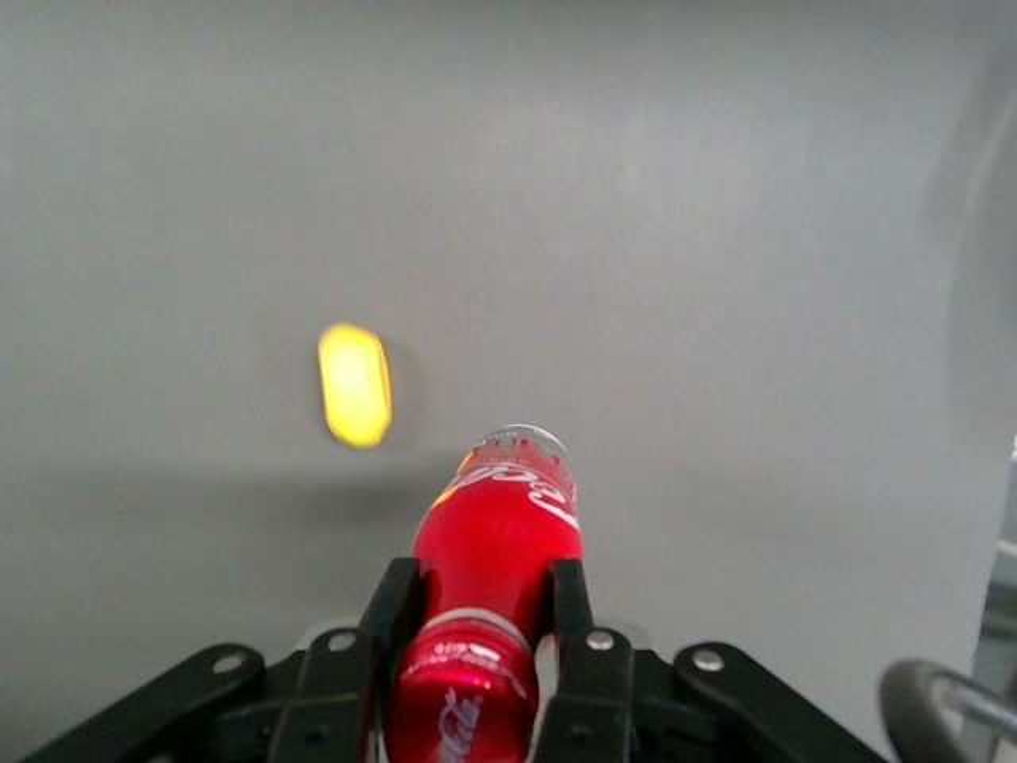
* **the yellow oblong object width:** 4.3 cm
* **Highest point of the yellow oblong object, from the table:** 4.6 cm
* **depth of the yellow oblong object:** 40.5 cm
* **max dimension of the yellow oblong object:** 8.3 cm
